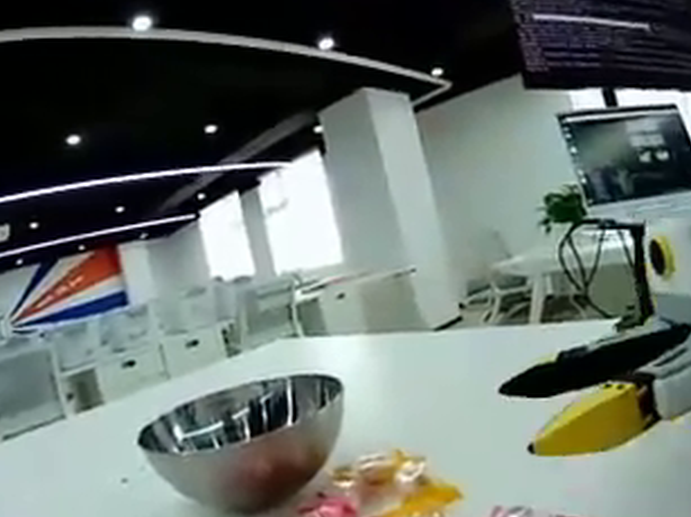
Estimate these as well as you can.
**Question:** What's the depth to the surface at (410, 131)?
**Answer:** 4.87 m

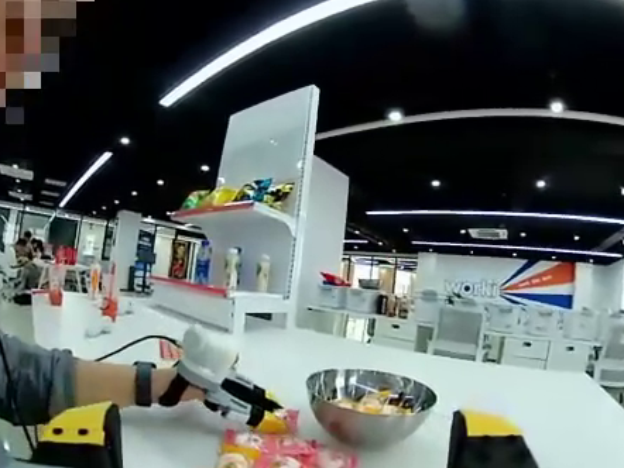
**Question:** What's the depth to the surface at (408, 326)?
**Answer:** 2.36 m

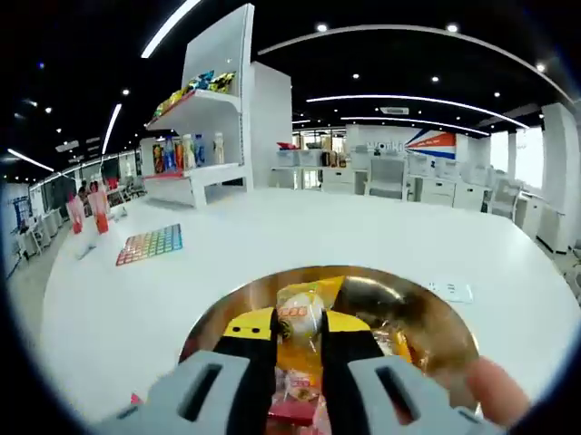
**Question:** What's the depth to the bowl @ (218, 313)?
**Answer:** 0.13 m

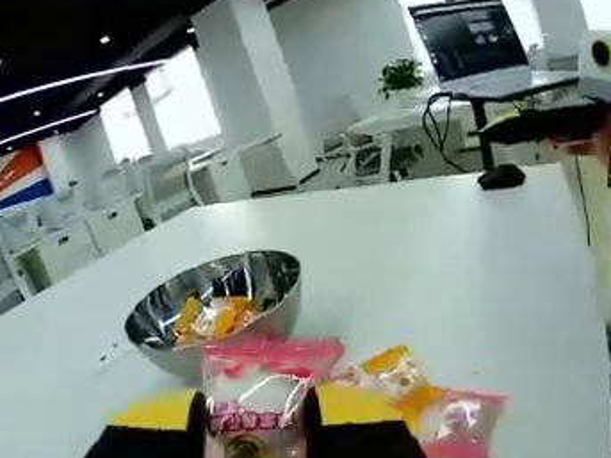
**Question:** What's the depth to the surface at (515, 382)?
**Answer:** 0.26 m

